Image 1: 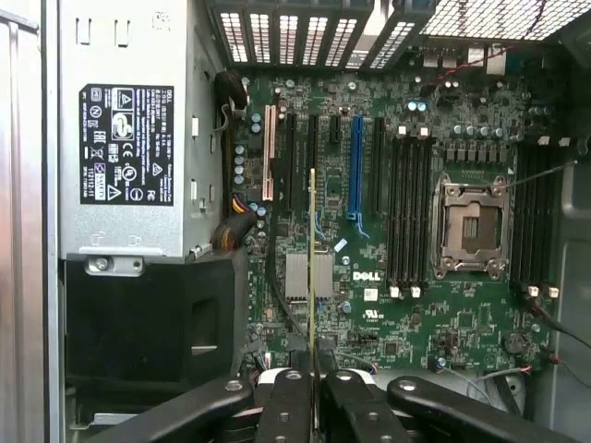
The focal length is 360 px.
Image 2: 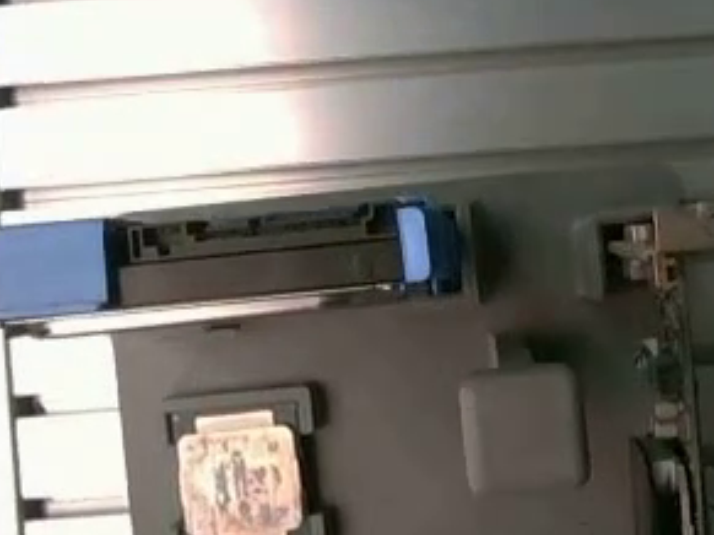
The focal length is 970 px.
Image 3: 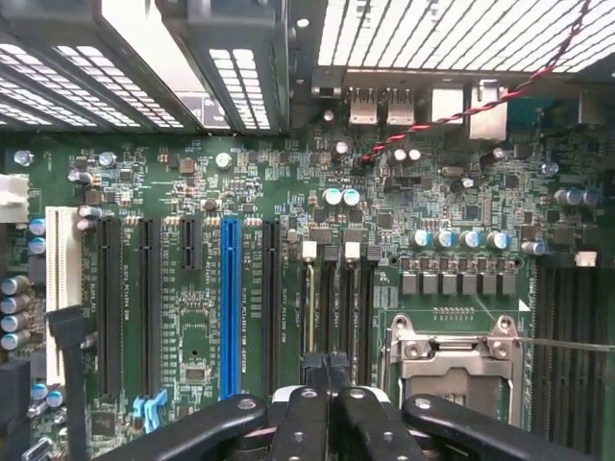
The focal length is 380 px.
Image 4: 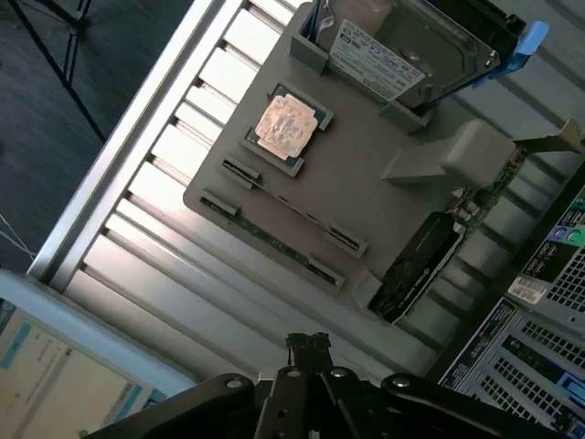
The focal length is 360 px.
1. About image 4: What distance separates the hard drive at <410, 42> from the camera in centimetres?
19.9 cm.
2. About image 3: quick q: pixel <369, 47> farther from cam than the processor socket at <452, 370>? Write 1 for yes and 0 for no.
0
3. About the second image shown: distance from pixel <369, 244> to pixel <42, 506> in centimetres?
23.8 cm.
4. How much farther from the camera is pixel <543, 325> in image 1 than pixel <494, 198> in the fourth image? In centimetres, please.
11.2 cm.
